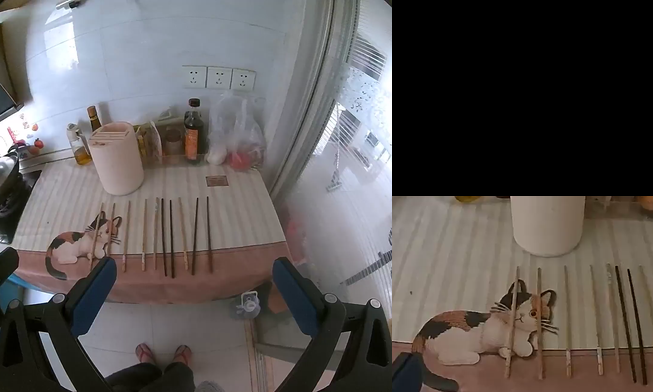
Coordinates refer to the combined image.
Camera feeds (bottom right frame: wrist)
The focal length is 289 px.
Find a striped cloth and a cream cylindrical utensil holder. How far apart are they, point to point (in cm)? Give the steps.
Striped cloth: at (445, 256), depth ≈ 63.4 cm
Cream cylindrical utensil holder: at (547, 197), depth ≈ 49.7 cm
Difference in the image plane ≈ 24.8 cm
Depth difference = 63.4 - 49.7 = 13.7 cm
Total distance = sqrt(difference in the image plane^2 + depth difference^2) = sqrt(24.8^2 + 13.7^2) = 28.3 cm
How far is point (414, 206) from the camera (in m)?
0.744
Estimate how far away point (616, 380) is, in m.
0.460
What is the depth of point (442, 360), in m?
0.478
